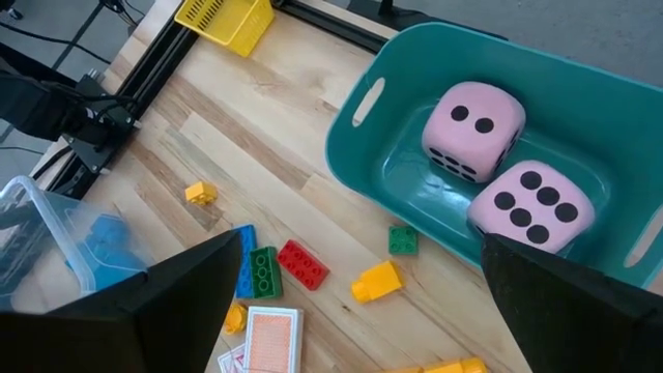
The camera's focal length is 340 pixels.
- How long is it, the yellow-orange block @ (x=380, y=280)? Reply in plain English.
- Along its longest axis, the yellow-orange block @ (x=380, y=280) measures 5.8 centimetres.
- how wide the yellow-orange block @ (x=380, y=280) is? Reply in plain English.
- The true width of the yellow-orange block @ (x=380, y=280) is 3.1 centimetres.
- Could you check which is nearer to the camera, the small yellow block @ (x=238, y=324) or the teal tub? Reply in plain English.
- Weighing the small yellow block @ (x=238, y=324) against the teal tub for camera distance, the nearer is the teal tub.
